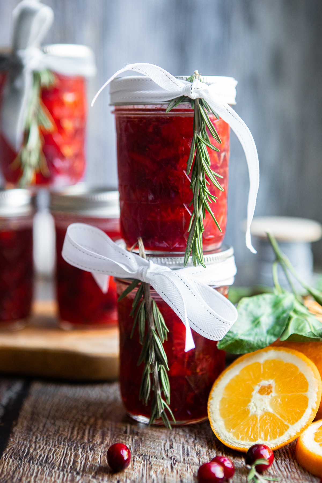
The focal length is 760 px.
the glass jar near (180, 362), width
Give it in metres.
0.058 metres

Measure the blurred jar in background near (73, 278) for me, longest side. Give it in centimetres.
10.5 centimetres

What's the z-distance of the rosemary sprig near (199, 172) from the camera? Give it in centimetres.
39.7 centimetres

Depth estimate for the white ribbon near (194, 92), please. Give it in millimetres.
390 millimetres

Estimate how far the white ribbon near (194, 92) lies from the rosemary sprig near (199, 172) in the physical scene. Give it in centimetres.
4.1 centimetres

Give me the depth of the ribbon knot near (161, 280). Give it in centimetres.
40.7 centimetres

